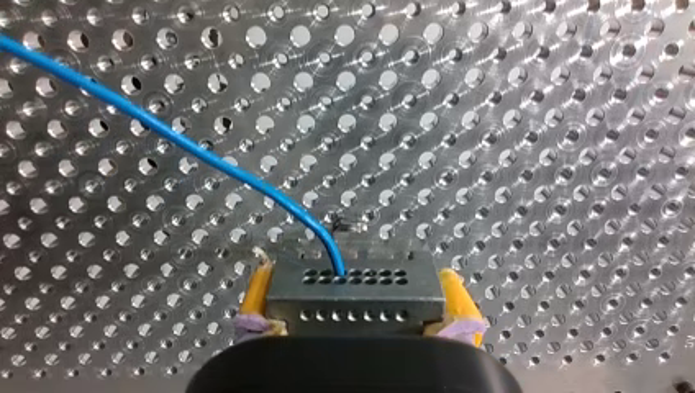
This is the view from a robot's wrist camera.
1. In this picture, how far from the camera is the spot at (525, 51)?
8.9 inches
2. Determine the distance from the spot at (520, 375) to the spot at (140, 256).
9.2 inches
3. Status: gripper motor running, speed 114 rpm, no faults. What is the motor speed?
The motor speed is 114 rpm.
4. Can you tell me whether the grey connector block at (353, 303) or the spot at (228, 197) is closer to the camera?
The grey connector block at (353, 303)
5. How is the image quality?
Fairly clear, with shiny reflections.
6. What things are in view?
A blue cable, a grey block with rows of holes, yellow gripper fingers with purple tips, a black rounded part and a perforated metal plate.
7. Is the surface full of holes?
Yes, it is.
